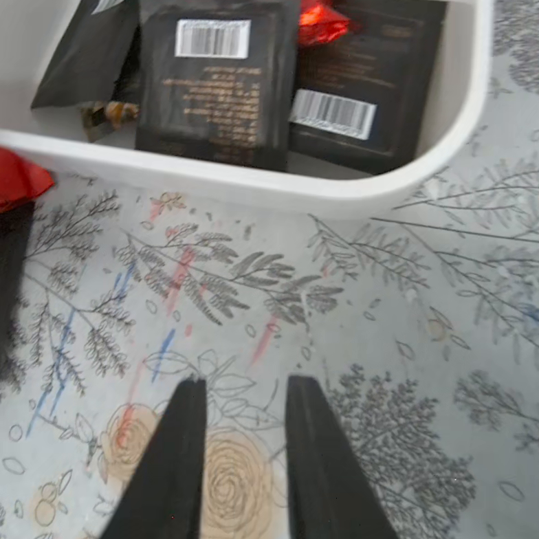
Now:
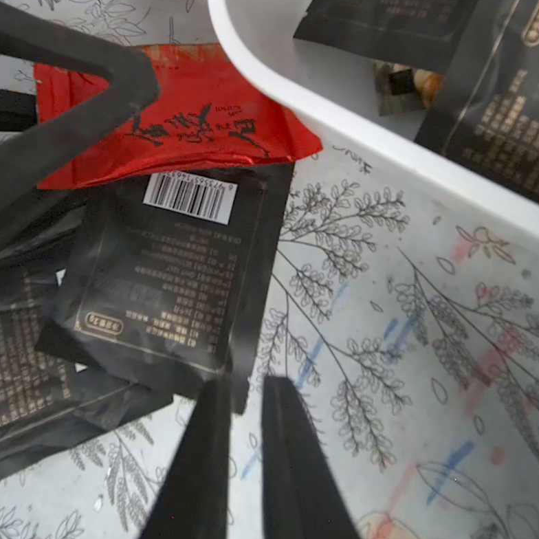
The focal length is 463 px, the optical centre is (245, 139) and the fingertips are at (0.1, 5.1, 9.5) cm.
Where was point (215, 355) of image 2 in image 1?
out of view
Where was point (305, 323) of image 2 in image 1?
[61, 303]
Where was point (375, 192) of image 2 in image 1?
[98, 195]
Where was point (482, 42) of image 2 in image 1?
[148, 73]
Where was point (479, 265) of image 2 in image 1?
[166, 216]
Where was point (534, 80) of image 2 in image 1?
[171, 88]
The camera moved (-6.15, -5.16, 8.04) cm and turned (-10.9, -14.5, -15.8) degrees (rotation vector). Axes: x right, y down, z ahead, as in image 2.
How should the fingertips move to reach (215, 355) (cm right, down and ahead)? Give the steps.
In image 1: out of view, so can't triangulate
Depth ≈ 16.9 cm
Right of the camera ≈ -1.1 cm
Down from the camera ≈ 7.4 cm
Offset = (right, down, depth) − fingertips = (-1.1, 7.4, 16.9) − (0.1, 5.1, 9.5) = (-1.2, 2.3, 7.4) cm
Between the fingers? no
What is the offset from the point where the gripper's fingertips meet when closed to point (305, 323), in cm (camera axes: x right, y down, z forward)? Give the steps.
In image 1: (61, 303)
Lens distortion: small
With the camera's turn undone = (61, 303) rotated by (10.9, 14.5, 15.8) degrees = (168, 167)
Shift in y = 167 − 323 = -156 px
Pixels from centre = 167 − 139 = 28 px
Depth = (focal length × move down − pixels from centre × move ahead) / shift = (463 × (-5.16) − 28 × 8.04) / (-156) = (-2389.08 − 225.12) / (-156) = -2614.2 / (-156) = 16.8 cm
Right of the camera ≈ 2.2 cm
Down from the camera ≈ 6.2 cm
Offset = (right, down, depth) − fingertips = (2.2, 6.2, 16.8) − (0.1, 5.1, 9.5) = (2.1, 1.1, 7.3) cm
Between the fingers? no
